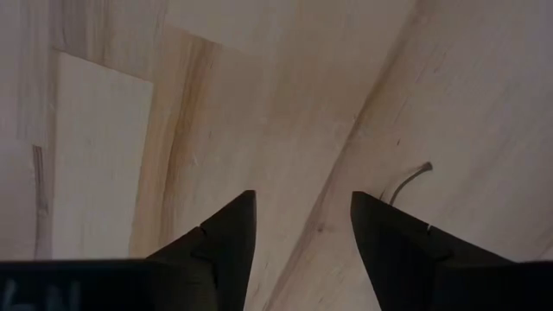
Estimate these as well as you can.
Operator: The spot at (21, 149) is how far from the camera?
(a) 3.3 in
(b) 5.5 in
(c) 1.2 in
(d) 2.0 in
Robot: (b) 5.5 in
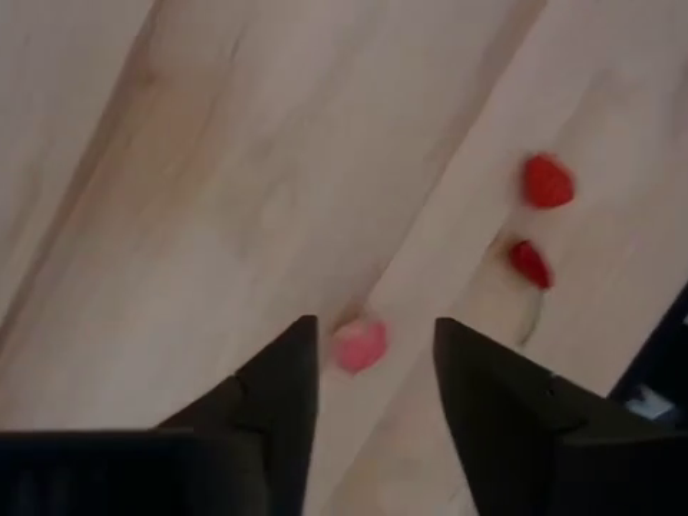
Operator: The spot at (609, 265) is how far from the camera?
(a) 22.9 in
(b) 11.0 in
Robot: (b) 11.0 in
